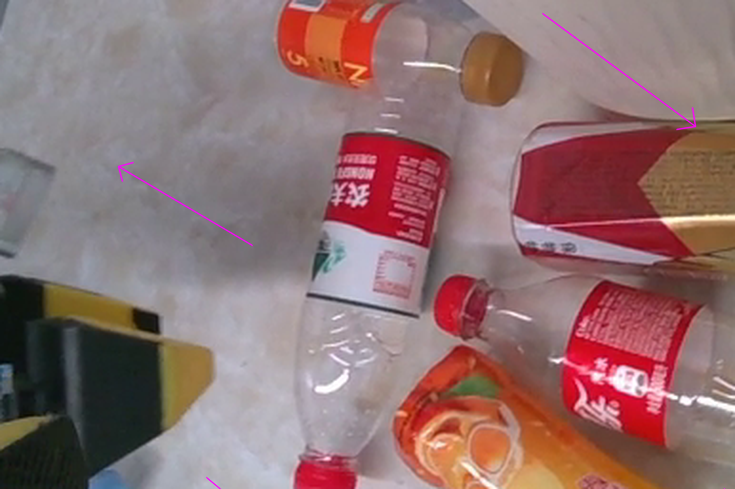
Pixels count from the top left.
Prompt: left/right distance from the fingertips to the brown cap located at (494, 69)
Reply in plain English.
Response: The left-right offset of the brown cap located at (494, 69) with respect to the end effector is 1.1 inches to the right.

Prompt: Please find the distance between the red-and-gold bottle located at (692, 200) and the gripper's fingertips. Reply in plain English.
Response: The Euclidean distance from the gripper fingertips to the red-and-gold bottle located at (692, 200) is 9.2 inches.

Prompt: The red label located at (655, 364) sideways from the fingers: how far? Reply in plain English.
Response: With respect to the gripper tips, the lateral displacement of the red label located at (655, 364) is 3.3 inches to the right.

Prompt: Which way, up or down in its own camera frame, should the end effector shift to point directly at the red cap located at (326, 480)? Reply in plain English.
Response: To aim directly at the red cap located at (326, 480), the end effector must shift, in its own camera frame, down.

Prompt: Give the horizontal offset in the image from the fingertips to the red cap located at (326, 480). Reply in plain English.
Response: The left-right offset of the red cap located at (326, 480) with respect to the end effector is 2.4 inches to the left.

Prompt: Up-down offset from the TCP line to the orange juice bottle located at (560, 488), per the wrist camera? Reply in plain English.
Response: The up/down move of the end effector in its own frame that lines it up with the orange juice bottle located at (560, 488) is 6.9 inches down.

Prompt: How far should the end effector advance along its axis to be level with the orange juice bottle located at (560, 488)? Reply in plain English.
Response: The axial distance from the jaws to the orange juice bottle located at (560, 488) is 5.8 inches.

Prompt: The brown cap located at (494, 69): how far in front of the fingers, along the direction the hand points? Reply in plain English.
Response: To be level with the brown cap located at (494, 69), the gripper must still advance 12.6 inches.

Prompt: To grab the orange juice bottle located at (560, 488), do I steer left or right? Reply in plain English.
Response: The orange juice bottle located at (560, 488) lies to the gripper's right.

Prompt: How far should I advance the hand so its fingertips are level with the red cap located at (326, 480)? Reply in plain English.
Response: Counting only the direction the gripper points, the red cap located at (326, 480) is ahead of the jaw tips by 8.0 inches.

